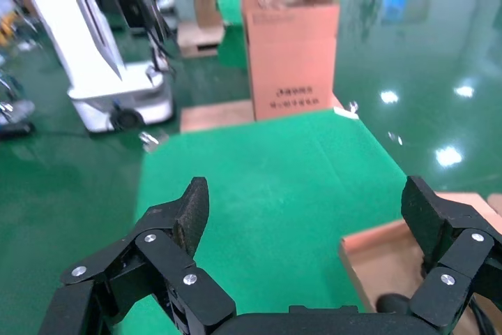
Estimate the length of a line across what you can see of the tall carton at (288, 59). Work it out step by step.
Actual span: about 39.7 cm
Edge pixels: (247, 60), (335, 59)
Span in pixels = sqrt((335 - 247)^2 + (60 - 59)^2) = 88 px
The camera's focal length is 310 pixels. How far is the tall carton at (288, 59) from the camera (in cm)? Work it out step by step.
Distance from the camera = focal length * actual span / span in pixels = 310 * 39.7 / 88 = 139.9 cm
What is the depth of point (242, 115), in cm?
206.2
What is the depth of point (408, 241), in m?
0.56
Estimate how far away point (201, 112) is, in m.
2.13
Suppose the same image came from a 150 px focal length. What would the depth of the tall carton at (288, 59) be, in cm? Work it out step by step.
Distance from the camera = focal length * actual span / span in pixels = 150 * 39.7 / 88 = 67.7 cm
